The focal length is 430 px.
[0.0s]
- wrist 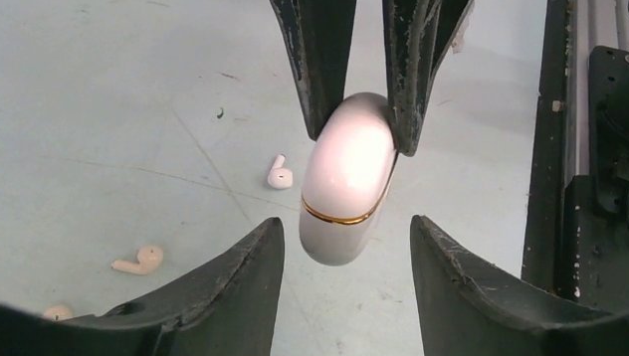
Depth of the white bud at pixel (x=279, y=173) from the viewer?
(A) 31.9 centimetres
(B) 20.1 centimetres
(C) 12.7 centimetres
A
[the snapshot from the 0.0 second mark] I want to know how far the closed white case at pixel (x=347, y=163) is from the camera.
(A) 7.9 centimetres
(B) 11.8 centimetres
B
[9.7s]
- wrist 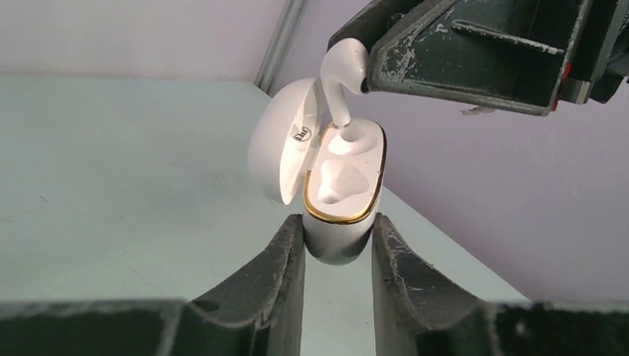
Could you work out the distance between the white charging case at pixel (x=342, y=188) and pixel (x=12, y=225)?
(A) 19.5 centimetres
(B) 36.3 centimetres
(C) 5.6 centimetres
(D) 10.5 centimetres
B
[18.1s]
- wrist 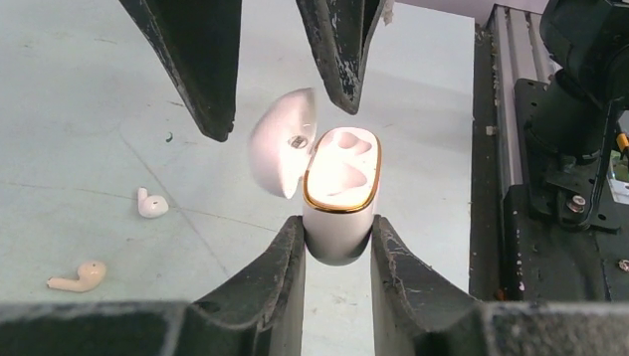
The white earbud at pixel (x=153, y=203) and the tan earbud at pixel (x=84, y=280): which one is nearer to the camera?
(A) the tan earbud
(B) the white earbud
A
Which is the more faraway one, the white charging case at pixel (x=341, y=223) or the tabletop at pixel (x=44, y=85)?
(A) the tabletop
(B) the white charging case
A
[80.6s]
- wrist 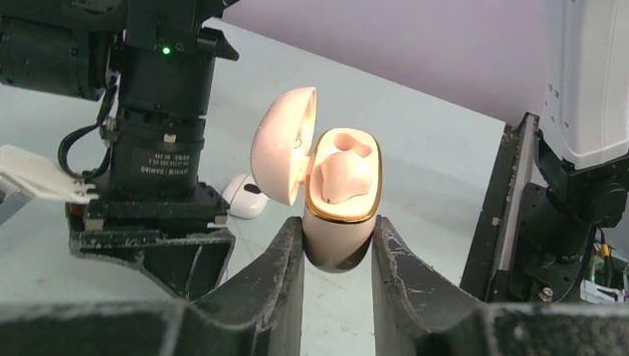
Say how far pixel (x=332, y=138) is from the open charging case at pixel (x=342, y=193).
2.1 centimetres
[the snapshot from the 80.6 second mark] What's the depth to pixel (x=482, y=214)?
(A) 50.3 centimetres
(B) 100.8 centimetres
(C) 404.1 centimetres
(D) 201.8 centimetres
A
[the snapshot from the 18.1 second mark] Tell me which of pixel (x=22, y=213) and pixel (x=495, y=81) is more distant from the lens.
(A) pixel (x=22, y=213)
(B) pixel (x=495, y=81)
B
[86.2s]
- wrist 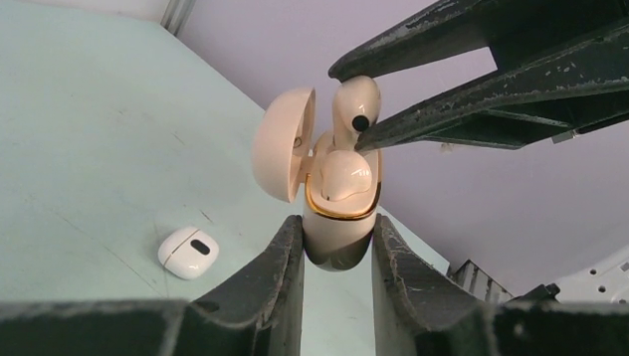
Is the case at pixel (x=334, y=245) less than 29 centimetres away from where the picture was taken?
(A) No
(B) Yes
B
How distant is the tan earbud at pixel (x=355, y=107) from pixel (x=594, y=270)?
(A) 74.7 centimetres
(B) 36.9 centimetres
B
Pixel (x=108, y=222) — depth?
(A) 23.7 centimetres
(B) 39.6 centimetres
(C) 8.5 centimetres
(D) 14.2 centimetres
B
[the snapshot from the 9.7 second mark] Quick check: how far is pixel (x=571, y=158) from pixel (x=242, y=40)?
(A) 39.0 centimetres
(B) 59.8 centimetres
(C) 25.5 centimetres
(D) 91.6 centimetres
B
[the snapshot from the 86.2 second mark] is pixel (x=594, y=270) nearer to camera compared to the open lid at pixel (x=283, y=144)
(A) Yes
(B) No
B
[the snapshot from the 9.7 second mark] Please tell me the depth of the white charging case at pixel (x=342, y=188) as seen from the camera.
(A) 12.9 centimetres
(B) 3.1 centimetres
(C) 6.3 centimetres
A
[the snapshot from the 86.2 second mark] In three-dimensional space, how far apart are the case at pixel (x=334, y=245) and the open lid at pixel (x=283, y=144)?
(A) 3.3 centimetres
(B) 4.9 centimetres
A
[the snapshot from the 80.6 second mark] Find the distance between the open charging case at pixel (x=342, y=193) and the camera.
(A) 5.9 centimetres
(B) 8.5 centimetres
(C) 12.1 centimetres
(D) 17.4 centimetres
C
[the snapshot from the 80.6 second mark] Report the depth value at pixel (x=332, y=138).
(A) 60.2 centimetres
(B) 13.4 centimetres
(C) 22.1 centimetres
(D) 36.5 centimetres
B
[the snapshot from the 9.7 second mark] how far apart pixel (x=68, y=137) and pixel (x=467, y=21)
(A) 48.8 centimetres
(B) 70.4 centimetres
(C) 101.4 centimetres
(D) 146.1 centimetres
A
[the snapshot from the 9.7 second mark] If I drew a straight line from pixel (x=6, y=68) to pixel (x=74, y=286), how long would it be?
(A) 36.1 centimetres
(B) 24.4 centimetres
A
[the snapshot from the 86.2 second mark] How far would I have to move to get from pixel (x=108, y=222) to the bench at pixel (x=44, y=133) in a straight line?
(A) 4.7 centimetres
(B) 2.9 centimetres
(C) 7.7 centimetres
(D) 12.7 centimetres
D
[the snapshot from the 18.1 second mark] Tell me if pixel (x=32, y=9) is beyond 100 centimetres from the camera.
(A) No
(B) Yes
A
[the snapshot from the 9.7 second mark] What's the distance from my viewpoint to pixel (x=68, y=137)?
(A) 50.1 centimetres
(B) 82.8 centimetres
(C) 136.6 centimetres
A
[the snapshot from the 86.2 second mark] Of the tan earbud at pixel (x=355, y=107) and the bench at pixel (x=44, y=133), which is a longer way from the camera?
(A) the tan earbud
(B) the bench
B
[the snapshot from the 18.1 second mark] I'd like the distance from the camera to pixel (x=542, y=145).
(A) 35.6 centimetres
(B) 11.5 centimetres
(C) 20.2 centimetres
A
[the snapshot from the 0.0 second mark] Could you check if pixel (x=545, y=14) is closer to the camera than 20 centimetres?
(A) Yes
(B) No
B
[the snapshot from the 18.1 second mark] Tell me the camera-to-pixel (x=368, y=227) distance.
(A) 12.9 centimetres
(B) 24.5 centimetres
A
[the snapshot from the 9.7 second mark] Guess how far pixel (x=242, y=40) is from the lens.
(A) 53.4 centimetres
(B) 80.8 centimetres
B
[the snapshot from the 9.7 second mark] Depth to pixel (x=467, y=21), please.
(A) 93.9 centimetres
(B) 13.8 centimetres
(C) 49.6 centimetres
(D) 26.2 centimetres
B
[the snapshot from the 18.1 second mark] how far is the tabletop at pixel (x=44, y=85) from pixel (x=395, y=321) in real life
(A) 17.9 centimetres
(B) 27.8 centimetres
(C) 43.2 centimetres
C
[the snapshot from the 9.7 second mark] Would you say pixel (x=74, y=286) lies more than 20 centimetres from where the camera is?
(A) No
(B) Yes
B
